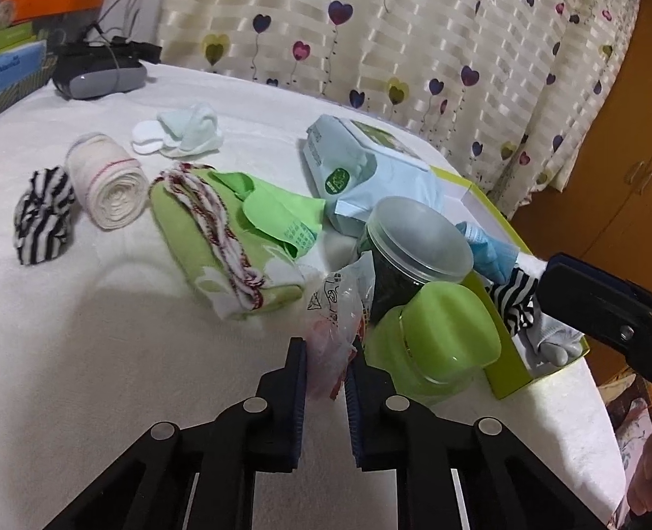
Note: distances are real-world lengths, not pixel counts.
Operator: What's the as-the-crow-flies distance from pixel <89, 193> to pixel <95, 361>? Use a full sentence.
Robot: The estimated distance from pixel <95, 361> to pixel <89, 193> is 92 millimetres.
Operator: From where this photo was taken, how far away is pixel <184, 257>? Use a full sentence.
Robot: Looking through the camera, pixel <184, 257> is about 145 millimetres away.
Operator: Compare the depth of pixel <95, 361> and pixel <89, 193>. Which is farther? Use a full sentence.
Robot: Between pixel <95, 361> and pixel <89, 193>, the one lying at greater depth is pixel <89, 193>.
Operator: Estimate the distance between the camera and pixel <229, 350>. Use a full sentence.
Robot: Pixel <229, 350> is at a depth of 139 millimetres.
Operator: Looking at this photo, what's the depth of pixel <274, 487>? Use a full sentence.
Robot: Pixel <274, 487> has a depth from the camera of 101 millimetres.
